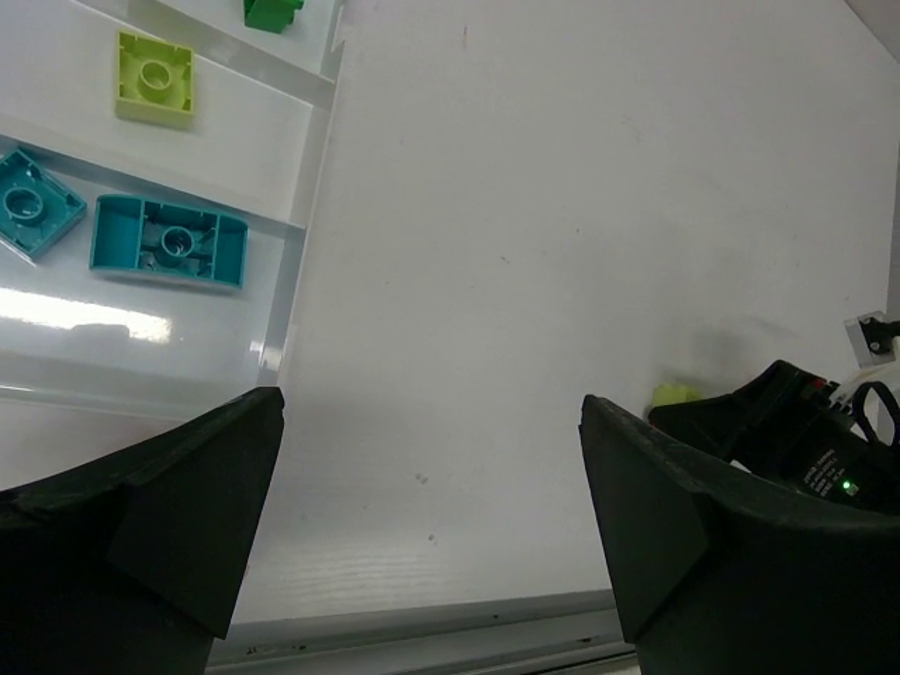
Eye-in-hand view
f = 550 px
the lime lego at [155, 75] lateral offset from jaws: 13.2 centimeters to the left
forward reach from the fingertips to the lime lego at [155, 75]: 17.3 centimeters
